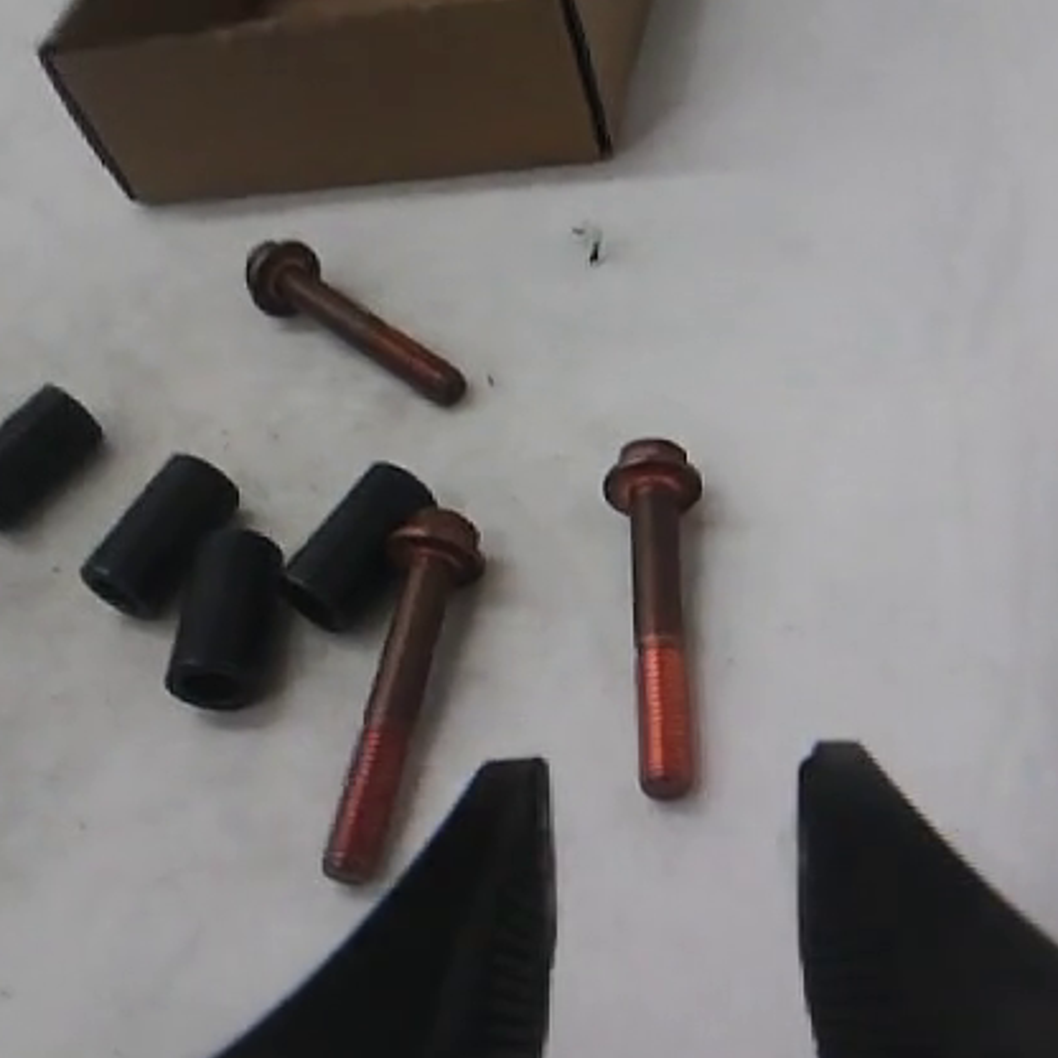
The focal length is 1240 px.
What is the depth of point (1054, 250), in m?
0.299
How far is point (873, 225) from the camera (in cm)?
31.6
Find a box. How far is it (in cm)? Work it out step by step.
Location: (352, 82)
Edge pixels: (52, 78), (629, 78)
Size in the image = 629 − 52 = 577 px
Actual size ≈ 16.2 cm
Depth = focal length × actual size ÷ size in the image = 1240 × 16.2 ÷ 577 = 34.8 cm
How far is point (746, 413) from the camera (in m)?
0.284
